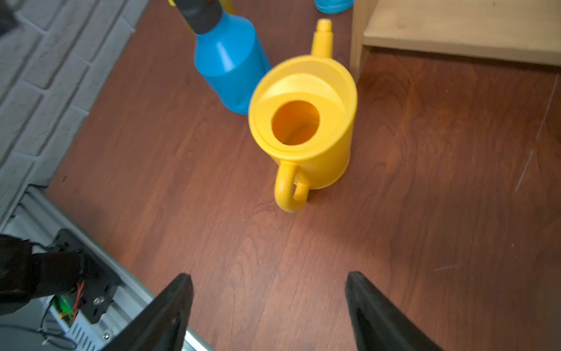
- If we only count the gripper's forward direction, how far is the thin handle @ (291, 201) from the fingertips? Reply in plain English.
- Approx. 96 mm.
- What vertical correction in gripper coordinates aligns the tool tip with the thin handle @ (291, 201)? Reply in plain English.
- It's 21 mm down.
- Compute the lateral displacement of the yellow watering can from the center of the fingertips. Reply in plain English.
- About 30 mm right, I think.
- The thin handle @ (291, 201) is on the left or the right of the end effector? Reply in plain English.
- Pretty sure it's right.
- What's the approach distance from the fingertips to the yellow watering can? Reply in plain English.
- 140 mm along the approach axis.
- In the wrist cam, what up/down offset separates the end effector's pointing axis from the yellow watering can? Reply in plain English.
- I'd say 56 mm up.
